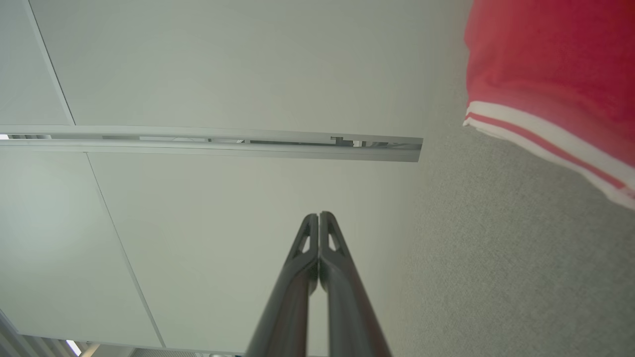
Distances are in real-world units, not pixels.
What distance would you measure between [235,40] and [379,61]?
36.3 centimetres

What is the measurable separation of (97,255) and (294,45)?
3.542 ft

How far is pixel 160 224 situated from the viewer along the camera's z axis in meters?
0.86

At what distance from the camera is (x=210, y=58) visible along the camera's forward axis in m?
0.62

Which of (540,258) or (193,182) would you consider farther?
(193,182)

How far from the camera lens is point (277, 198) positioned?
79.1 cm

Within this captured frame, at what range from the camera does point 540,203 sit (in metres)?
0.16

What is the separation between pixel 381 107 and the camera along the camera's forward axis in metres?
0.65

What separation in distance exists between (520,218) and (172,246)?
39.98 inches

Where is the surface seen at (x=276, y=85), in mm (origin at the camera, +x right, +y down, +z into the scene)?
(-109, -297, 647)

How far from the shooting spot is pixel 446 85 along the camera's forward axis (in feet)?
1.05

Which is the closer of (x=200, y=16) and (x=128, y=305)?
(x=200, y=16)

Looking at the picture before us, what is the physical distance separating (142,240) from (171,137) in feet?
1.46

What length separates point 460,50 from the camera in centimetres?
28.1

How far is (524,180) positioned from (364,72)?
53.4 cm

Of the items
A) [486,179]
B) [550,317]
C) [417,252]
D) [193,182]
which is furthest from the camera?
[193,182]

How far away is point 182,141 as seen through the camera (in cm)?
72.3

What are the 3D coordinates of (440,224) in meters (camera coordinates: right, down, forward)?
(0.152, 0.034, 0.301)

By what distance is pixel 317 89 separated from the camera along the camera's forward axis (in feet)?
2.11

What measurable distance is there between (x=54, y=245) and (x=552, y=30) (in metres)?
1.48

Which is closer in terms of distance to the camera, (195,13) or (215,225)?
(195,13)

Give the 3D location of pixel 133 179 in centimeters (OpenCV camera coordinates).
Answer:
(-60.7, -5.7, 79.7)

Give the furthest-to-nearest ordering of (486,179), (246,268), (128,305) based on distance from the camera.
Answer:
(128,305), (246,268), (486,179)
